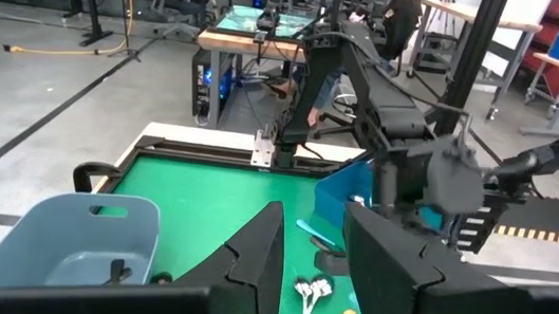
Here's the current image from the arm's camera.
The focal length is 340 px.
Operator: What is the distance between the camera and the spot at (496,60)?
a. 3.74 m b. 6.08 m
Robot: a
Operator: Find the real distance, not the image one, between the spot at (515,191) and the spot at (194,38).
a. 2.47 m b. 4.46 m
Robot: b
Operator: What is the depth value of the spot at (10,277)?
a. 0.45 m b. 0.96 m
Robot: a
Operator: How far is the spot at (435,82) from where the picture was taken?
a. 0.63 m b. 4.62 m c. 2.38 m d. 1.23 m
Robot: b
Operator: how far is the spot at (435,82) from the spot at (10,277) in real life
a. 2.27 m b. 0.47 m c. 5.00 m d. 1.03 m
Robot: c
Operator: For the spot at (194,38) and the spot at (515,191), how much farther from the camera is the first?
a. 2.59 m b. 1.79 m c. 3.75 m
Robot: c
